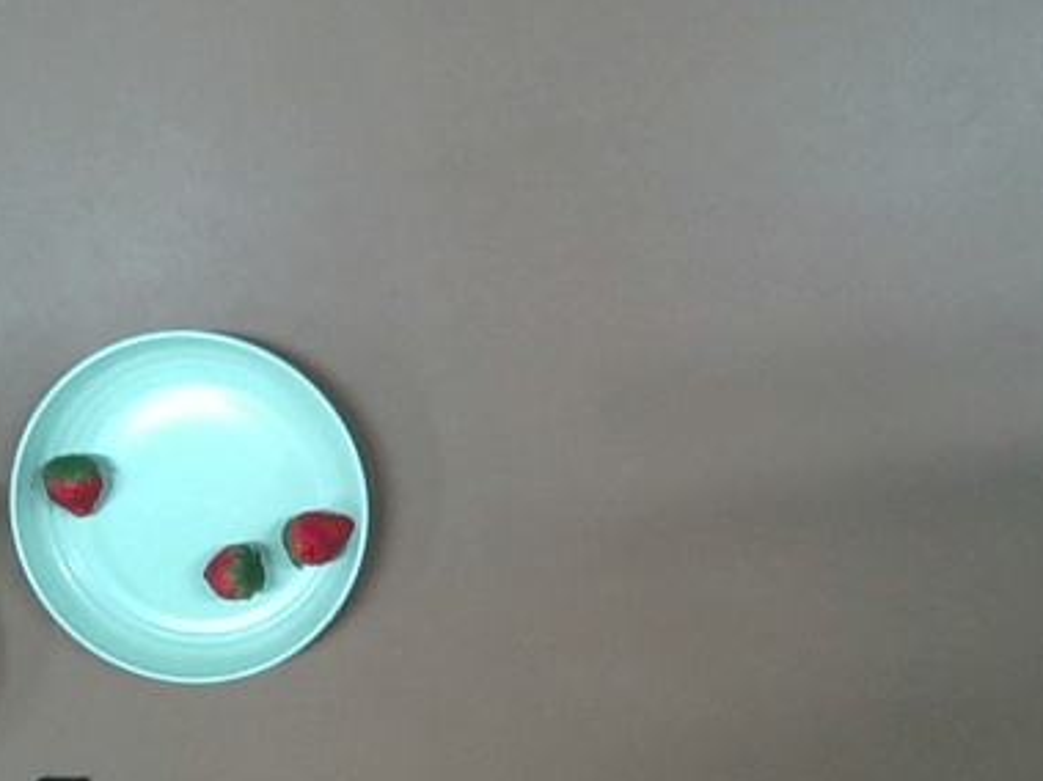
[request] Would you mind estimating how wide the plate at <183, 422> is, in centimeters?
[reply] 20.0cm
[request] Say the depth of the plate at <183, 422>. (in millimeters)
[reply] 604mm
